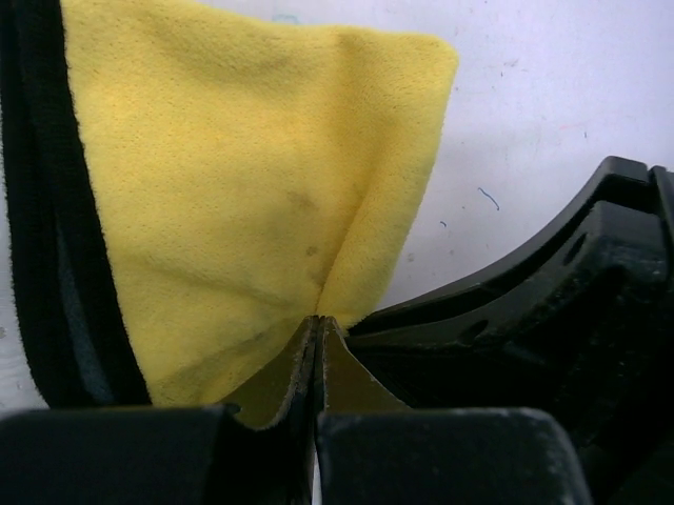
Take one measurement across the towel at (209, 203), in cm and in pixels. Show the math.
Real span ~ 13.1 cm
Endpoints: (7, 203), (419, 203)
Apparent span = 419 - 7 = 412 px
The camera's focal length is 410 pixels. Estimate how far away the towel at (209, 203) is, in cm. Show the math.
Depth = focal length * real span / apparent span = 410 * 13.1 / 412 = 13.0 cm
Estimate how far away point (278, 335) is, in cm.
15.8
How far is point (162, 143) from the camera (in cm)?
13.3
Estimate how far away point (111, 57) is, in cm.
12.4
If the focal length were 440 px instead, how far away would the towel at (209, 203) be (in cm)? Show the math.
Depth = focal length * real span / apparent span = 440 * 13.1 / 412 = 14.0 cm
